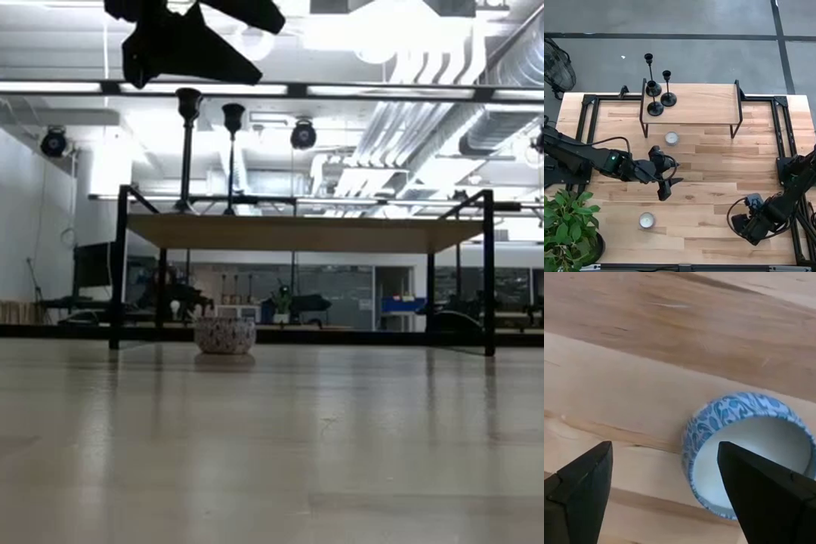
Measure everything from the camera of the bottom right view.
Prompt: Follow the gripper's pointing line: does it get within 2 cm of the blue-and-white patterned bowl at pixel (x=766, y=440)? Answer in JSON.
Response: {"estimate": false}

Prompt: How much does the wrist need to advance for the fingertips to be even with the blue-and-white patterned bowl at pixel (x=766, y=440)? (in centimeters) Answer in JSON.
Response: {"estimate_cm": 1.4}

